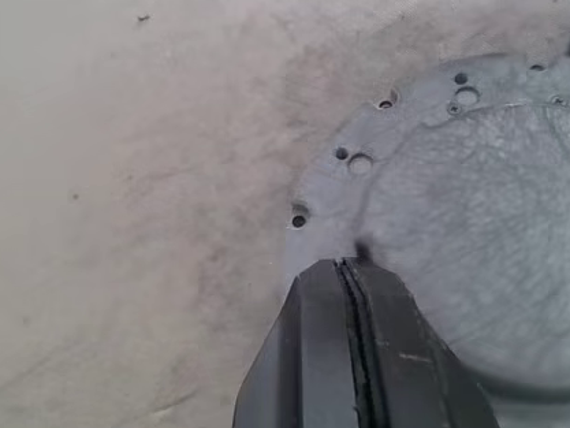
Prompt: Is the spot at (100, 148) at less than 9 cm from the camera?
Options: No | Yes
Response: No

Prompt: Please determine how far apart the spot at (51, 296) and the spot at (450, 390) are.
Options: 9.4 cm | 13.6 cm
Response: 13.6 cm

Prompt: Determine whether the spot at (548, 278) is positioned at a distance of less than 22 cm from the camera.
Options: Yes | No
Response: Yes

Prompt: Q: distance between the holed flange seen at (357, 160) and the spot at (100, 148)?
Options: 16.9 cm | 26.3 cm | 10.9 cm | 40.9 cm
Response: 10.9 cm

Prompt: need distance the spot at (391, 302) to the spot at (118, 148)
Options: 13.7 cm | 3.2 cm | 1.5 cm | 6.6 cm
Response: 13.7 cm

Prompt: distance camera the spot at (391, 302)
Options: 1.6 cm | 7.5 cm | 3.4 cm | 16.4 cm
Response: 7.5 cm

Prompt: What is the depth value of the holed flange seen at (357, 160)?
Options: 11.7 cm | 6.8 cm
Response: 11.7 cm

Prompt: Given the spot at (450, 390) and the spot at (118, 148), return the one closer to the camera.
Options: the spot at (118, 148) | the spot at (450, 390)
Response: the spot at (450, 390)

